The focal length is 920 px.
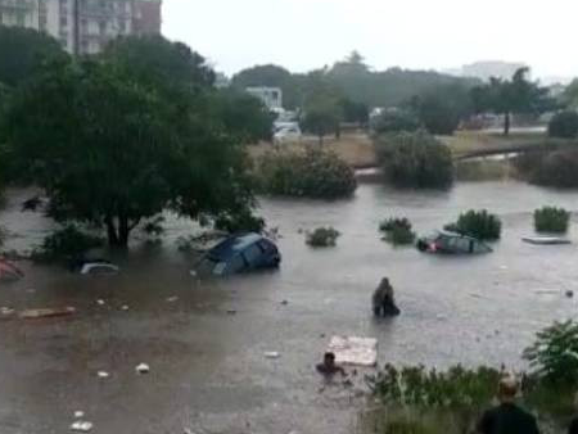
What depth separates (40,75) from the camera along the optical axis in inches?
973

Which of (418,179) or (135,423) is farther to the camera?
(418,179)

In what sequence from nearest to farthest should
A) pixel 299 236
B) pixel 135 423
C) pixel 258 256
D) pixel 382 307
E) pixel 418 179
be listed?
pixel 135 423
pixel 382 307
pixel 258 256
pixel 299 236
pixel 418 179

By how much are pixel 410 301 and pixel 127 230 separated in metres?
9.87

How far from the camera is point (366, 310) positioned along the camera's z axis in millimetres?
18654

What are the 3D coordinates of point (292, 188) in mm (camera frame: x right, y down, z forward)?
(145, -1334, 42530)

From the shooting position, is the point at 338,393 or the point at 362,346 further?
the point at 362,346

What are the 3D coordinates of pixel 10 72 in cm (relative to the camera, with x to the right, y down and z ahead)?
(-1827, -949, 6008)

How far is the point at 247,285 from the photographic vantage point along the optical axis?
2103 cm

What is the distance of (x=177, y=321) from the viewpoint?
17.2 m

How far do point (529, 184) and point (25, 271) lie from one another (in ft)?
111

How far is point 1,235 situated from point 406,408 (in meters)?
17.0

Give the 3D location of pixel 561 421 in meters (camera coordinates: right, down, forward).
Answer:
(3.36, 2.52, 11.35)

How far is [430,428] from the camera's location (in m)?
10.5

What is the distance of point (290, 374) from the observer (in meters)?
13.7

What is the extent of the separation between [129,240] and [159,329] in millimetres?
11085

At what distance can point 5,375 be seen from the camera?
518 inches

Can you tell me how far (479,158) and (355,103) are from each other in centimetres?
1739

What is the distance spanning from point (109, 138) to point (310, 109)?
135 ft

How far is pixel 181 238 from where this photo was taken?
27.7 m

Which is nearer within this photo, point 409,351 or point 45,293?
point 409,351

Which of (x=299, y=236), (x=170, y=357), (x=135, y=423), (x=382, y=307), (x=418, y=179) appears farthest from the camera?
(x=418, y=179)

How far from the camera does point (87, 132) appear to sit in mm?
23762
